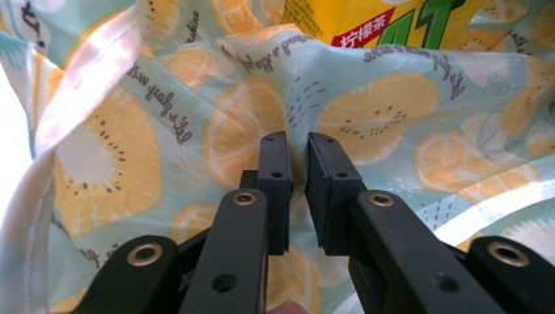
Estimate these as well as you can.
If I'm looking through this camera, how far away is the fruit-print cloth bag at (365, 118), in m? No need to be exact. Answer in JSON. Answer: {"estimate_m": 0.12}
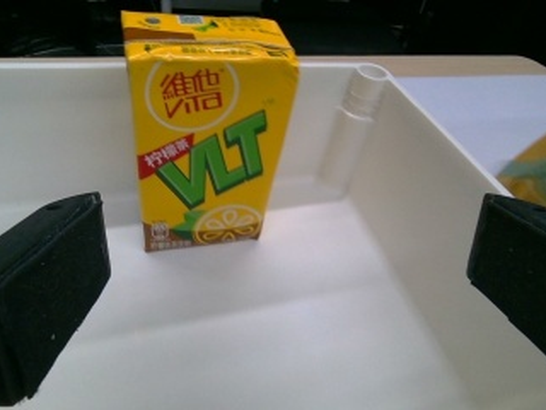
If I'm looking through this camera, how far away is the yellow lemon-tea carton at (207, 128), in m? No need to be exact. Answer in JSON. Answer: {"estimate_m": 0.15}
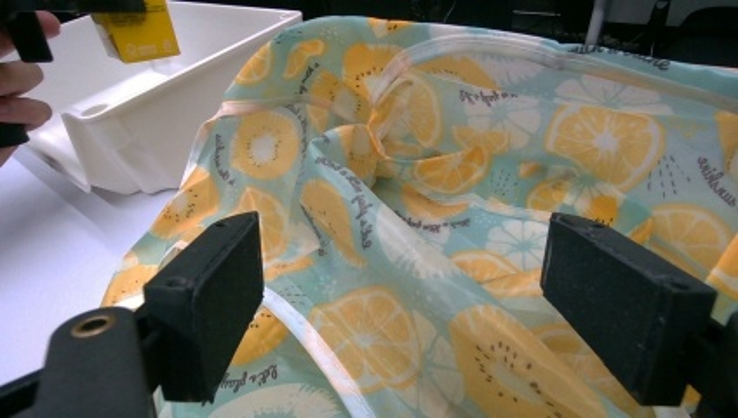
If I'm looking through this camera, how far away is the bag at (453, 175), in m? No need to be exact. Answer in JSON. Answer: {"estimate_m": 0.23}
